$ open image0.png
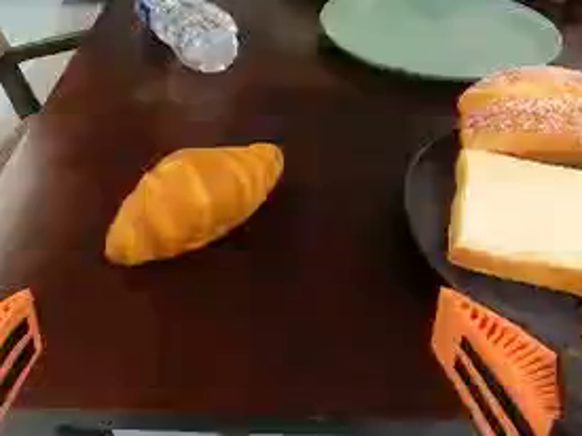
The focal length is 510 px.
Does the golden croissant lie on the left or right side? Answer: Left.
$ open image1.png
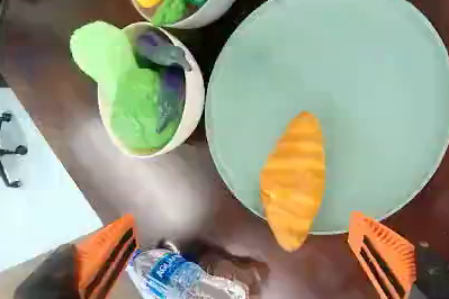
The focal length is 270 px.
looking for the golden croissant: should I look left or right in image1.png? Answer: Right.
